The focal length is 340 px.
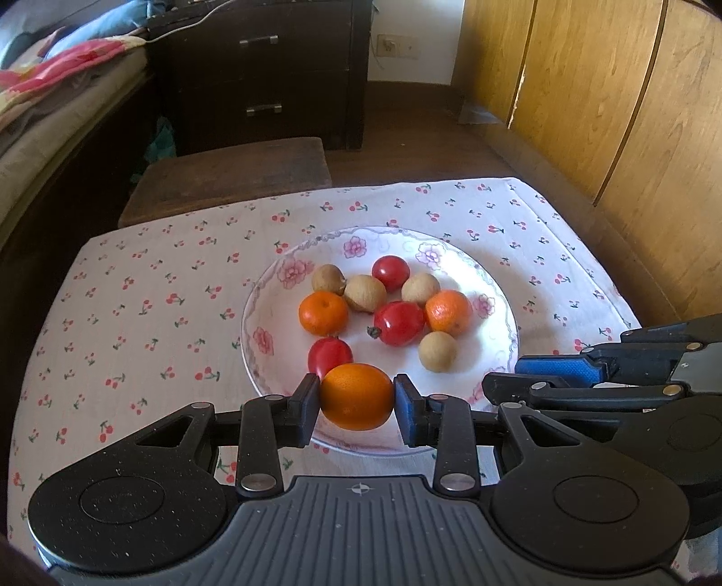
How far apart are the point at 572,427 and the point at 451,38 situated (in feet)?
4.56

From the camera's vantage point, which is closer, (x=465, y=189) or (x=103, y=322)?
(x=103, y=322)

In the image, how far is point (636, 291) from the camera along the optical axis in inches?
21.80

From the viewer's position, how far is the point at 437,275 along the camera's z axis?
26.4 cm

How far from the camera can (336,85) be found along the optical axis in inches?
29.22

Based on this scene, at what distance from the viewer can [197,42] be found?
0.55 m

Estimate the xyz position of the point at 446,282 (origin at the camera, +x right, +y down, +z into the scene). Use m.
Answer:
(0.067, -0.018, 0.259)

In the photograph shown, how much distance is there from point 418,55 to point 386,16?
20.6 cm

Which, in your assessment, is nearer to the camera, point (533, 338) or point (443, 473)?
point (443, 473)

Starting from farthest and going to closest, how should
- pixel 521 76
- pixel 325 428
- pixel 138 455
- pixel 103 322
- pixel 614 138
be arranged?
pixel 521 76
pixel 614 138
pixel 103 322
pixel 325 428
pixel 138 455

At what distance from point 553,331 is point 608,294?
0.318ft

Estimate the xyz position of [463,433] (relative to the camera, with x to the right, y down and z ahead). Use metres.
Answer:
(0.027, 0.033, 0.080)

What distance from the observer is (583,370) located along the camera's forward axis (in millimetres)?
140

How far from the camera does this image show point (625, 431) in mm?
68

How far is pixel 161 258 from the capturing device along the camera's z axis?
0.957ft

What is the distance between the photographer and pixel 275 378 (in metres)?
0.20

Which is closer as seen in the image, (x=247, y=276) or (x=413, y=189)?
(x=247, y=276)

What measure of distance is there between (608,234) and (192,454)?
2.770 feet

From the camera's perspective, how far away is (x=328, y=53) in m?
0.67

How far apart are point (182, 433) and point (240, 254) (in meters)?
0.24

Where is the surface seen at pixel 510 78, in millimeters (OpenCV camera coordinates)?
(457, -690, 781)

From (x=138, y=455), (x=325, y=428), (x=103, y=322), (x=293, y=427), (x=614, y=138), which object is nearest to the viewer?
(x=138, y=455)

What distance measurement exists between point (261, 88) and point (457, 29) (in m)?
0.82
